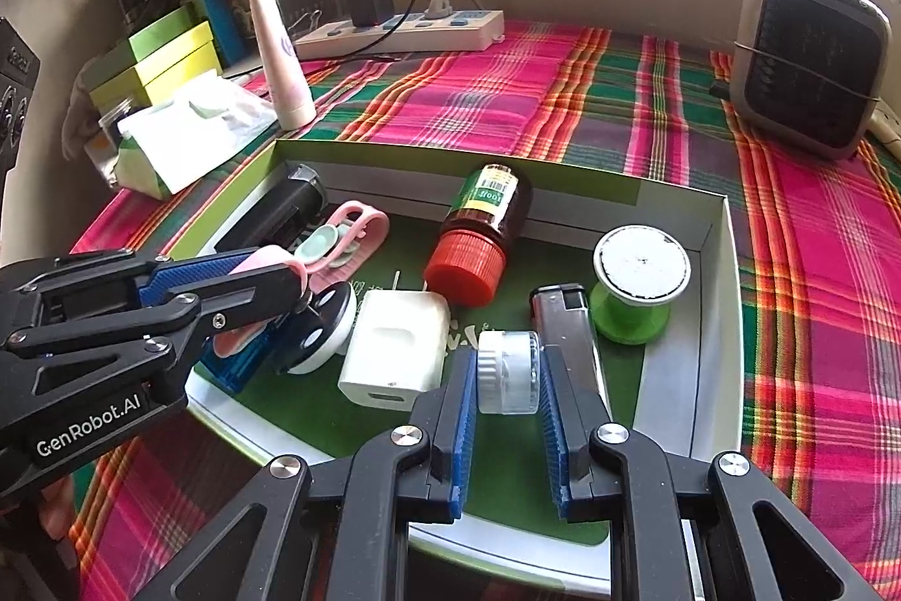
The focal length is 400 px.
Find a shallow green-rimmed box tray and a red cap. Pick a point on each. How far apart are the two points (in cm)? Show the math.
Shallow green-rimmed box tray: pixel (680, 389), depth ≈ 13.0 cm
Red cap: pixel (464, 269), depth ≈ 13.7 cm
Gap in the image plane ≈ 9.0 cm
Depth gap = 13.7 − 13.0 = 0.7 cm
Straight-line distance = √(gap in the image plane² + depth gap²) = √(9.0² + 0.7²) = 9.0 cm
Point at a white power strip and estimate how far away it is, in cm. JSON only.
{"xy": [468, 28], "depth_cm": 34.2}
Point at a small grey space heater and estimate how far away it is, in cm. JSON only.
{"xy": [810, 58], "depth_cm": 18.5}
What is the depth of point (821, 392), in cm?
12.0
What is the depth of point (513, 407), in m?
0.117
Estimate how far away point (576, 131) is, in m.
0.246
